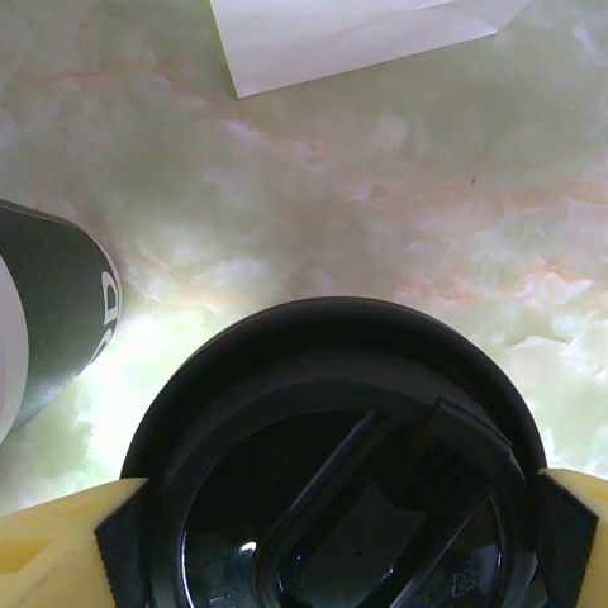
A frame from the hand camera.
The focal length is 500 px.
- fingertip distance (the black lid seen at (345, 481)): 0.2 in
